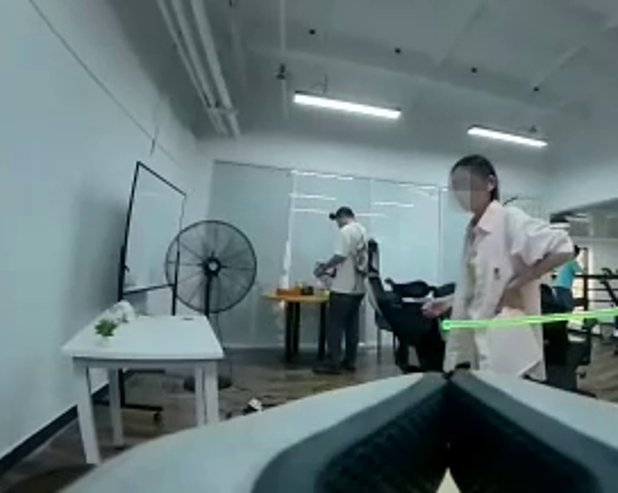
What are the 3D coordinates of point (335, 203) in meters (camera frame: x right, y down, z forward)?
(0.348, -0.600, 4.871)

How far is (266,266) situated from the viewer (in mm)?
4801

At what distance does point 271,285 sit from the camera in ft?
15.736

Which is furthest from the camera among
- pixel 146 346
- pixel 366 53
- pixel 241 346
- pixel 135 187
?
pixel 241 346

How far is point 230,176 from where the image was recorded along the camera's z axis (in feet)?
15.657

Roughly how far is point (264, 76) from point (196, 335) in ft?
12.673

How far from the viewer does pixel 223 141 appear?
4.770 m

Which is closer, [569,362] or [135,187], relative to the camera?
[569,362]

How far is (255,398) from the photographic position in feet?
9.529

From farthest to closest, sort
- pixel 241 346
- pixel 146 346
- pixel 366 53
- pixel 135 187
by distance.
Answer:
pixel 241 346 → pixel 366 53 → pixel 135 187 → pixel 146 346

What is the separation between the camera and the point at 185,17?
7.443 ft

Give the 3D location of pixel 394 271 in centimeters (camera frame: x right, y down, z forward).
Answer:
(119.3, 37.5, 488.5)

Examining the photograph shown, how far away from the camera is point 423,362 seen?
2.319 m

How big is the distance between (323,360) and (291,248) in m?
1.576

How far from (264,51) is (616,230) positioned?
6272mm

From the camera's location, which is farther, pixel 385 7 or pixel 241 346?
pixel 241 346

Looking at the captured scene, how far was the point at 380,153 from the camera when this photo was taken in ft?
16.114

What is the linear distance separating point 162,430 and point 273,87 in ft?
14.011

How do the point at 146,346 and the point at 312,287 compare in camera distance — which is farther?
the point at 312,287

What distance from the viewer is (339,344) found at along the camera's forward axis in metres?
3.650

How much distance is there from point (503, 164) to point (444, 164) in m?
1.157

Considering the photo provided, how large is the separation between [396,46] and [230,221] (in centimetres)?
305.8

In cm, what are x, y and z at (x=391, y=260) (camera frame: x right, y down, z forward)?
(116.4, 20.8, 489.3)
